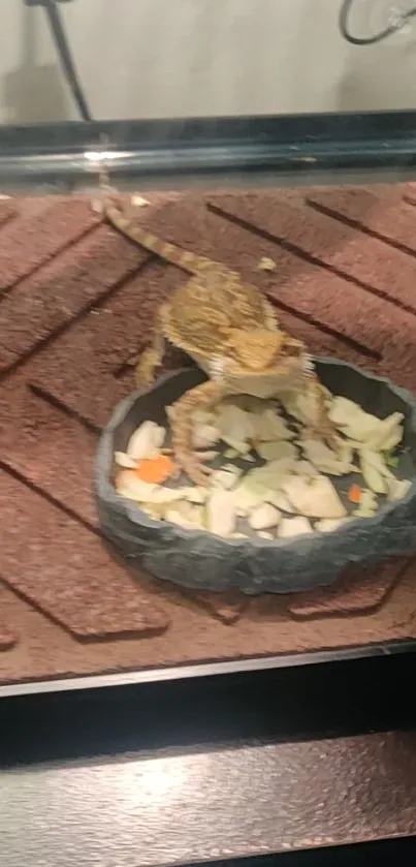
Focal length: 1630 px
Question: Tell me the distance between the camera and the chopped vegetable at (314, 496).
(A) 254.6 centimetres
(B) 150.2 centimetres
(C) 88.6 centimetres
(D) 52.3 centimetres
Answer: C

Question: What's the grasp width for the chopped vegetable at (314, 496)?
(A) 1.2 centimetres
(B) 2.4 centimetres
Answer: B

Question: Give the true size of the chopped vegetable at (314, 496) along its longest axis.
(A) 1.9 centimetres
(B) 3.7 centimetres
Answer: B

Question: How far does the chopped vegetable at (314, 496) sit from the bearded dragon lizard at (219, 342)?
(A) 3.5 centimetres
(B) 24.1 centimetres
(C) 12.6 centimetres
(D) 6.6 centimetres
Answer: C

